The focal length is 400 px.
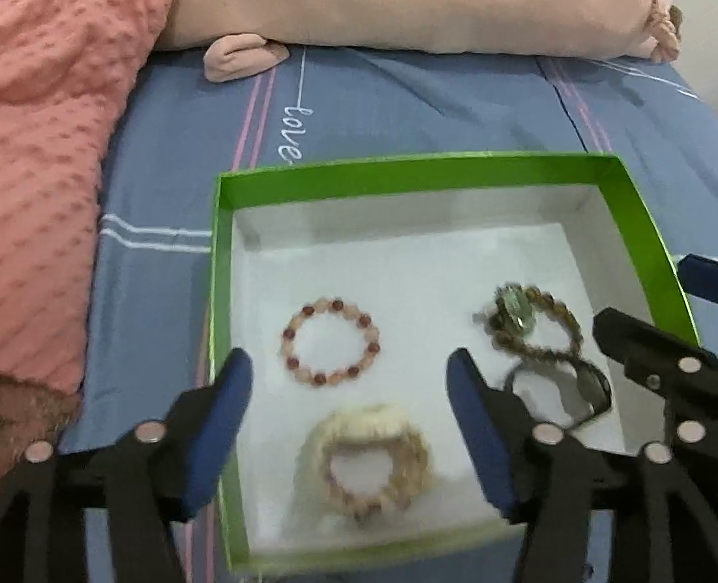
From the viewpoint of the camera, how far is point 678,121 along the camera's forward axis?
358mm

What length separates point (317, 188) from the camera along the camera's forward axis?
22.4cm

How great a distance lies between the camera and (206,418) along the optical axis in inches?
3.33

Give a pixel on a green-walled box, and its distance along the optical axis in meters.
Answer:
[644,223], 0.213 meters

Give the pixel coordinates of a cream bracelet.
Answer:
[367, 461]

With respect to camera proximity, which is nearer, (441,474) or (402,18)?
(441,474)

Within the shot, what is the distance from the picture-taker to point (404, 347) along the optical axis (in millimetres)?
243

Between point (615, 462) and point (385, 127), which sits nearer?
point (615, 462)

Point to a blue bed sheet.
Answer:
[413, 112]

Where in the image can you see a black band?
(585, 383)

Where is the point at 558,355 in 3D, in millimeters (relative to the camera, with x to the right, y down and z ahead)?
(124, 42, 226)

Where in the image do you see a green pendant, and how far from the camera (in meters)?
(514,309), 0.238 meters

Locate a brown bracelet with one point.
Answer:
(543,337)

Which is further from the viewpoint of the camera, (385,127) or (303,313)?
(385,127)

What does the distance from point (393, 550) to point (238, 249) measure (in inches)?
7.49

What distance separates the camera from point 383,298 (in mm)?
254

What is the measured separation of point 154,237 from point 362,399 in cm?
18.6

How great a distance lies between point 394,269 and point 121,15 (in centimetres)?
31.7

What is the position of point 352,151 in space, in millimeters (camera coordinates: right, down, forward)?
(-5, -110, 303)

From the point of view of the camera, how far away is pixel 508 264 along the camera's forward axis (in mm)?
268

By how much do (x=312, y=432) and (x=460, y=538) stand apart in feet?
0.347

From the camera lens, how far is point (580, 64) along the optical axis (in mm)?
385

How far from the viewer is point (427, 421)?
22.6 cm
